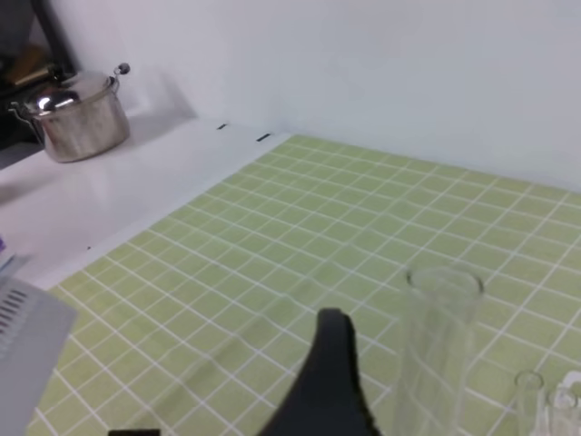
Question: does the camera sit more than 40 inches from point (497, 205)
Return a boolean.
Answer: False

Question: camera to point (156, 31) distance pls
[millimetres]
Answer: 1237 millimetres.

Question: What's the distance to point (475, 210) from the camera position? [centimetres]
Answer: 71.2 centimetres.

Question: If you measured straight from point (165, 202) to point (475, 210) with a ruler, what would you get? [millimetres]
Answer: 508 millimetres.

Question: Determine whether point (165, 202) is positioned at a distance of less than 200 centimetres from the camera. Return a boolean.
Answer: True

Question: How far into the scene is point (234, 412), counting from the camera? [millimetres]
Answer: 527 millimetres.

